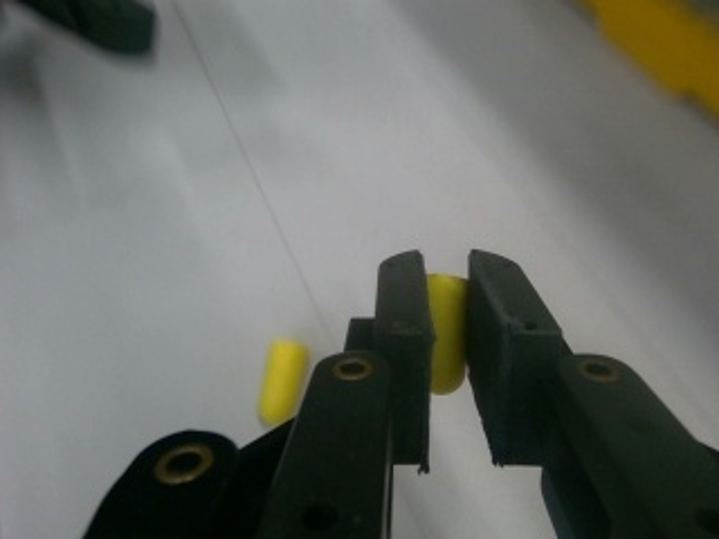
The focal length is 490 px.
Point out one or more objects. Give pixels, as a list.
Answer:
- yellow earplug (443, 331)

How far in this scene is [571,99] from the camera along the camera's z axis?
0.699 ft

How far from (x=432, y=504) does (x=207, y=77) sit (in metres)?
0.211

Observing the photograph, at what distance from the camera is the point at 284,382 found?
150mm

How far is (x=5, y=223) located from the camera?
0.676 feet

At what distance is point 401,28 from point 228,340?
0.588 ft

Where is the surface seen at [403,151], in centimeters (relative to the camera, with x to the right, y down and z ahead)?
(1.9, -5.0, 20.7)

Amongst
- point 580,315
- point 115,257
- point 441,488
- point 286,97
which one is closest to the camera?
point 441,488

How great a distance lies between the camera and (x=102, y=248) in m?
0.196

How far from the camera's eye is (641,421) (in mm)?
57

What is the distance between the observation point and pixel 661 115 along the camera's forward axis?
0.203 metres

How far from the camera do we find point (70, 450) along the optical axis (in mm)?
159

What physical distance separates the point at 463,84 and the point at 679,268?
123mm

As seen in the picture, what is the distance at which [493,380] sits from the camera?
0.255ft

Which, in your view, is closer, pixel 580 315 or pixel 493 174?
pixel 580 315

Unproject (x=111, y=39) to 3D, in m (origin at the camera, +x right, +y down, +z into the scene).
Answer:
(-0.074, -0.069, 0.152)

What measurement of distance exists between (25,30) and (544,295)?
291 millimetres

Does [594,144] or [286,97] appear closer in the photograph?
[594,144]
